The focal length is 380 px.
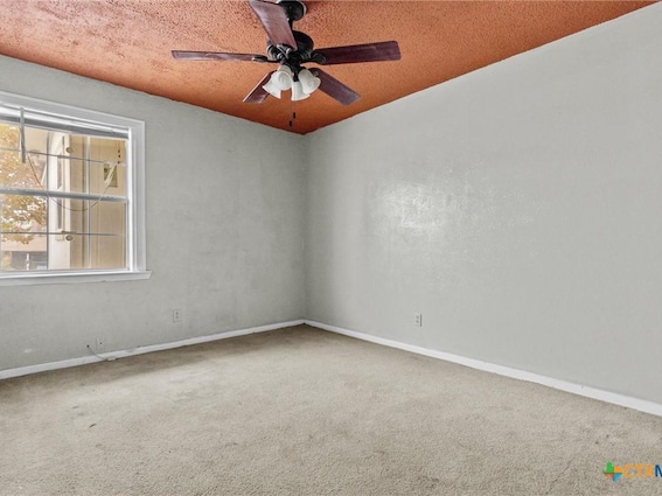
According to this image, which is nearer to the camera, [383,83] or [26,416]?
[26,416]

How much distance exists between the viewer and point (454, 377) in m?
3.09

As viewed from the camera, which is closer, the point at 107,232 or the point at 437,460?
the point at 437,460

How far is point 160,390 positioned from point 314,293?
255 centimetres

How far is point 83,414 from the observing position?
2.38 meters

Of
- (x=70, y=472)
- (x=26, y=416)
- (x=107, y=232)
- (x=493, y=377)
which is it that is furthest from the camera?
(x=107, y=232)

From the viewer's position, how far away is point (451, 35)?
8.99 feet

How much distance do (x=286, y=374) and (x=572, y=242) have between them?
2462 mm

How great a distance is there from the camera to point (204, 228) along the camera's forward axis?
14.0 ft

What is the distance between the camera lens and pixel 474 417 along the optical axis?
2377mm

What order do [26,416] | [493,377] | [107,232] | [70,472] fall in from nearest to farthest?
[70,472] → [26,416] → [493,377] → [107,232]

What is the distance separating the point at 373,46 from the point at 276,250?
3.16 meters

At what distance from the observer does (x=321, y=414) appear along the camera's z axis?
2404 mm

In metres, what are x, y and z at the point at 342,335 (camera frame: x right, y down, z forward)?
(0.14, 1.07, 4.57)

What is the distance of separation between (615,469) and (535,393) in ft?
3.01

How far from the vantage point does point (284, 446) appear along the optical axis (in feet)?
6.63

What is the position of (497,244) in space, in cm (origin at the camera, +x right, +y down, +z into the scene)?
(142, -3, 321)

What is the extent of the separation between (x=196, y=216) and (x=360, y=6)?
8.99ft

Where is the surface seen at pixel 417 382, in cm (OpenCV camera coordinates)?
(68, 107, 298)

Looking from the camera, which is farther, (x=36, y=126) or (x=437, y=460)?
(x=36, y=126)

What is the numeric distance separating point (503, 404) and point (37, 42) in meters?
4.30

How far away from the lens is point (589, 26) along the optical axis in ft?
8.78

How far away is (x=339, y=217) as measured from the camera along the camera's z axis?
15.4 feet
